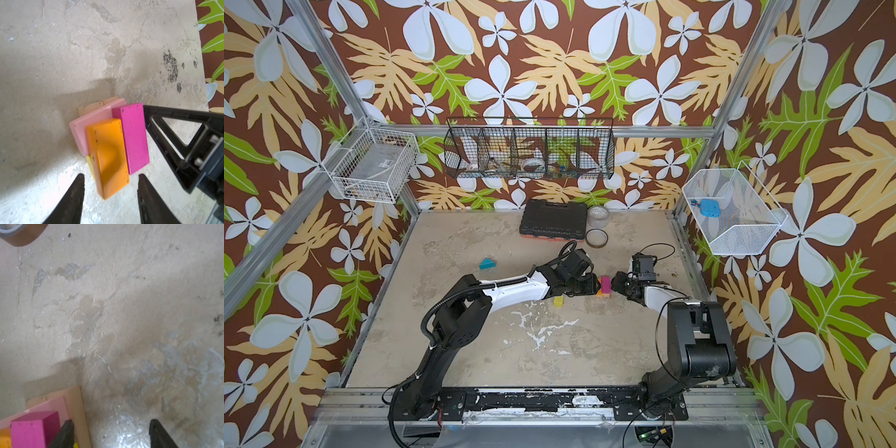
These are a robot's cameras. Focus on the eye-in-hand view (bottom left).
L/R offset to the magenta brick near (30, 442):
left: 4.8cm
